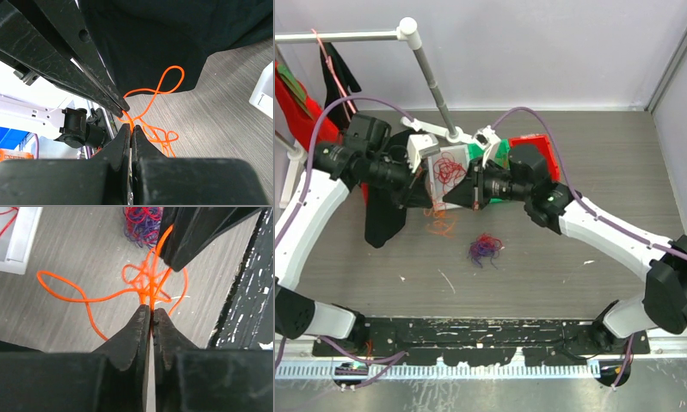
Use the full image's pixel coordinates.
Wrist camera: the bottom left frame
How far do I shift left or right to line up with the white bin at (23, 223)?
From here, 6.1 inches to the left.
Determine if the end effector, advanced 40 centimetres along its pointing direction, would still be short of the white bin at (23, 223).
No.
